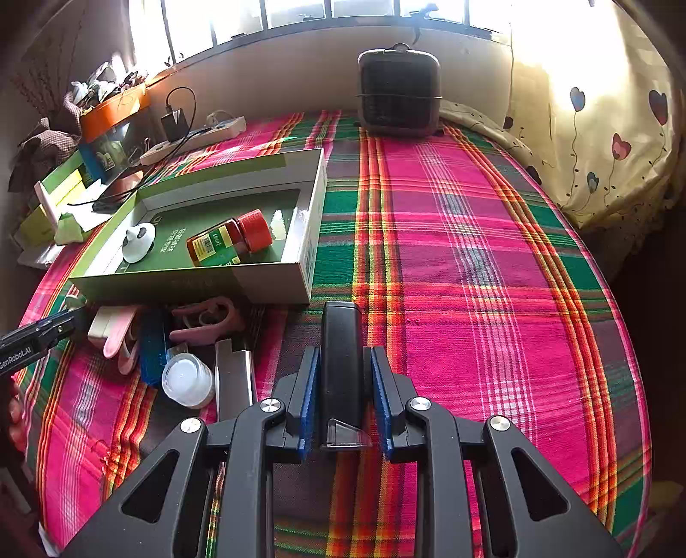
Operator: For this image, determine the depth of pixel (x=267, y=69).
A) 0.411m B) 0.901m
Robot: A
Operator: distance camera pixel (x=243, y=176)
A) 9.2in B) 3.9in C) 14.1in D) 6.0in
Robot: A
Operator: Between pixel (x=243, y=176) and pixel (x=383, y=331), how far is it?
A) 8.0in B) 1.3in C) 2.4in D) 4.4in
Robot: A
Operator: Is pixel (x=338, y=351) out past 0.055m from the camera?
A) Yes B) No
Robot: A
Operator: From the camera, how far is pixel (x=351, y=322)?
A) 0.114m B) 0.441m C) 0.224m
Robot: A
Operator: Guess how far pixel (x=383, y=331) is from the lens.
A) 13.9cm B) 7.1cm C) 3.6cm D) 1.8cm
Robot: A
